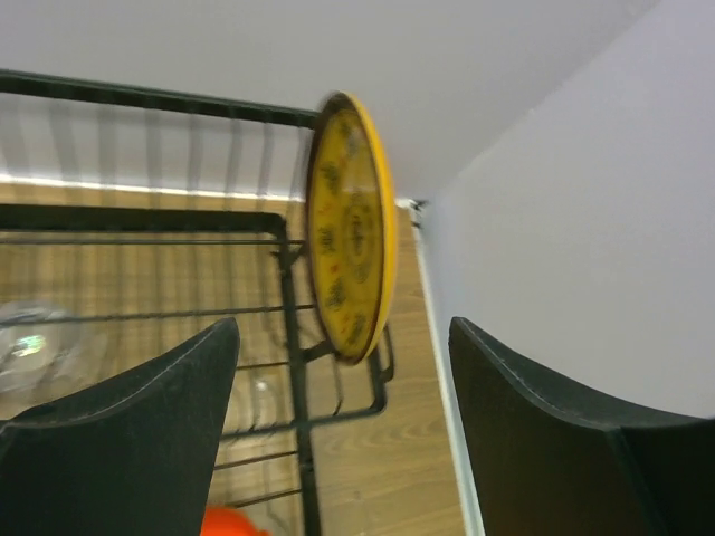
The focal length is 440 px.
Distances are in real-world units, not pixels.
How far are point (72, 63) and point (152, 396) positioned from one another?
0.348 metres

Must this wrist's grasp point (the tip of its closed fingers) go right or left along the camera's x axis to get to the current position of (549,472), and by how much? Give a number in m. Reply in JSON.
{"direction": "right", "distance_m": 0.037}

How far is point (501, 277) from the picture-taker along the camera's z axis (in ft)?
1.690

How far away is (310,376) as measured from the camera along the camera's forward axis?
19.30 inches

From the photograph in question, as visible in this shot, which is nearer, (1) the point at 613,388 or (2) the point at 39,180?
(1) the point at 613,388

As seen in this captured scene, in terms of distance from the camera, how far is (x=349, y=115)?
0.237 m

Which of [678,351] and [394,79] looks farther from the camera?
[394,79]

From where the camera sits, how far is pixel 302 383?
467 millimetres

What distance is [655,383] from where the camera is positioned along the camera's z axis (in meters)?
0.355

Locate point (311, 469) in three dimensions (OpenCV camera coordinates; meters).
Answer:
(-0.046, 0.187, 0.410)

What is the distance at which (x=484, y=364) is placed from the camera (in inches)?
4.27

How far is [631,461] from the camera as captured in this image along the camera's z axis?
0.050 meters

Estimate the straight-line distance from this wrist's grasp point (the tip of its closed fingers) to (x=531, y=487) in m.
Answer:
0.081

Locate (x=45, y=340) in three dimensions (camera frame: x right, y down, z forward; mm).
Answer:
(-226, 50, 311)

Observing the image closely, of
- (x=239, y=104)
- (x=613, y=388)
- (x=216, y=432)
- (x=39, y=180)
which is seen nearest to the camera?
(x=216, y=432)

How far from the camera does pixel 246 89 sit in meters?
0.380

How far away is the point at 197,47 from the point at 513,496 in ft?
1.182

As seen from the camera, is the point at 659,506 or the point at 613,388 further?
the point at 613,388

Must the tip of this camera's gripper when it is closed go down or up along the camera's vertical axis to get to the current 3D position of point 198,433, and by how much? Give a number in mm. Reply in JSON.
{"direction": "down", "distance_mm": 23}

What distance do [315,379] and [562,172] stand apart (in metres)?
0.337

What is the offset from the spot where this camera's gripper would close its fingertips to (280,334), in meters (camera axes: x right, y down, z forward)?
(-0.081, 0.050, 0.331)

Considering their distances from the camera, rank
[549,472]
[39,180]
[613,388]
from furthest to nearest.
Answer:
1. [39,180]
2. [613,388]
3. [549,472]

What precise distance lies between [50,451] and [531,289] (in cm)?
47.0

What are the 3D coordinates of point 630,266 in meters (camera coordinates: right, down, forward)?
(0.229, -0.003, 0.369)

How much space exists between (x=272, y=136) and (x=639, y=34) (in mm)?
334

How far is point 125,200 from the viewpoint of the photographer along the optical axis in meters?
0.474

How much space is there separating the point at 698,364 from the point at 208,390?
1.188ft
